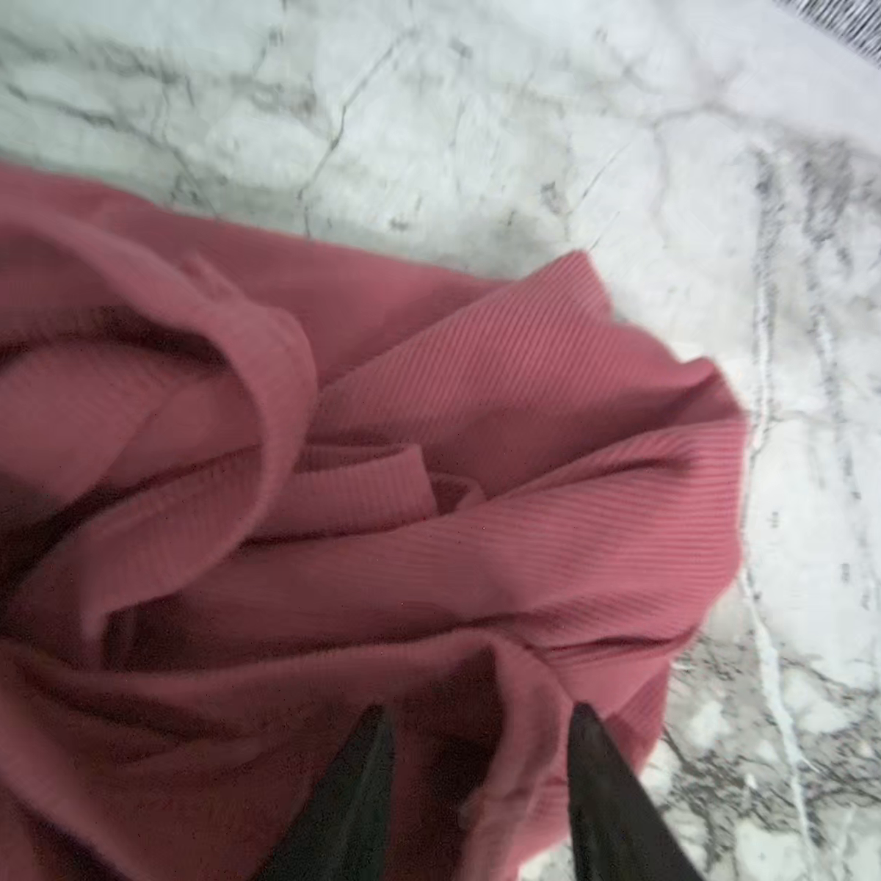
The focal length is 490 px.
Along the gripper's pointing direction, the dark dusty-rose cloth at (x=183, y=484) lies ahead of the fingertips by 0.5 inches.
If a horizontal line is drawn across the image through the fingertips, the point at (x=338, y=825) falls below it.
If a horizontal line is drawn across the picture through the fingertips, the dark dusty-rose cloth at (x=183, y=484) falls above it.
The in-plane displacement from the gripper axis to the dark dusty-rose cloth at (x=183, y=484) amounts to 2.0 inches left and 1.7 inches up.
